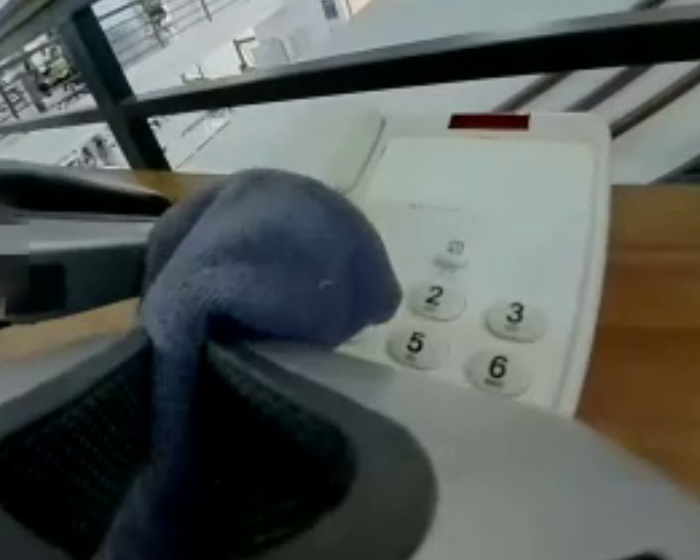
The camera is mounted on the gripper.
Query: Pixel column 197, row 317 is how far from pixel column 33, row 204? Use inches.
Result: approx 4.7 in
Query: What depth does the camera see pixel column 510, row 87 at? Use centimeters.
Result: Estimated at 192.3 cm.
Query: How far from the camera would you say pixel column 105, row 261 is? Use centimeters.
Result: Around 12.3 cm.
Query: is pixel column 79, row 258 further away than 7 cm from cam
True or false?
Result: true
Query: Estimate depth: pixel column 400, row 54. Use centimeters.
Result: The camera is 32.1 cm from pixel column 400, row 54.
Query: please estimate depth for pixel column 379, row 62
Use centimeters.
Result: 32.8 cm.
